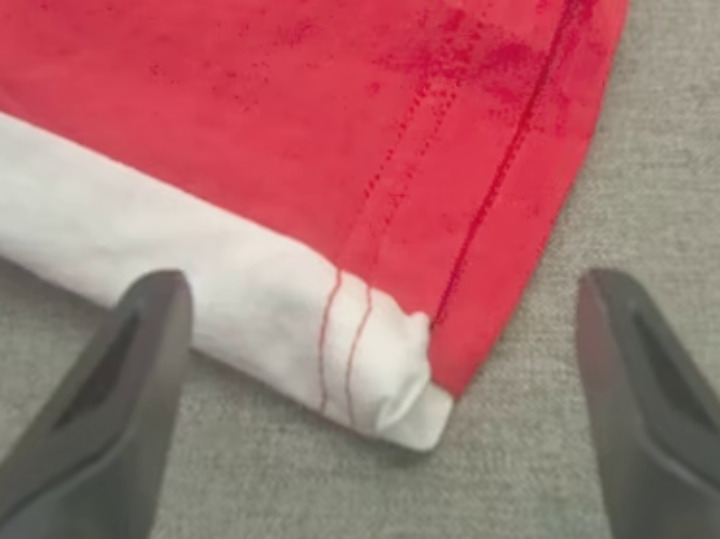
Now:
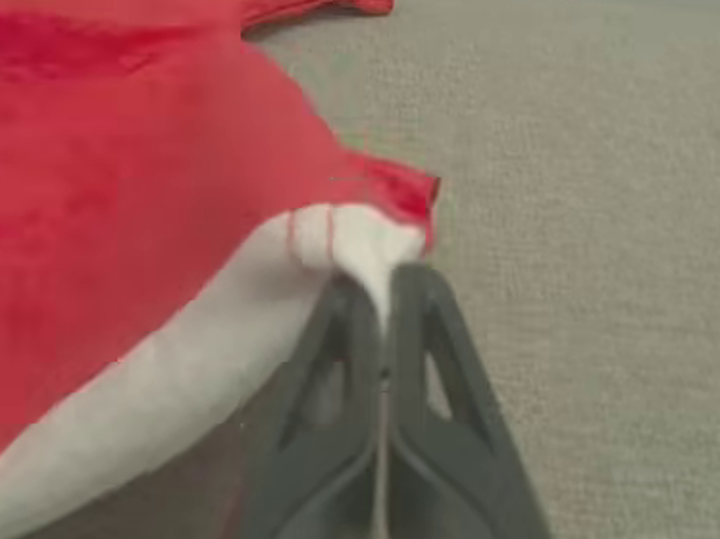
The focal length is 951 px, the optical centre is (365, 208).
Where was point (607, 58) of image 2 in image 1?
out of view
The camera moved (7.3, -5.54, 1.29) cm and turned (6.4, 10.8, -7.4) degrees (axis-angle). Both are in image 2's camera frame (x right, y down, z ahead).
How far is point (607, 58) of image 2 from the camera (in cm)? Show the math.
Match in image 1: out of view, so can't triangulate
Depth ≈ 36.2 cm
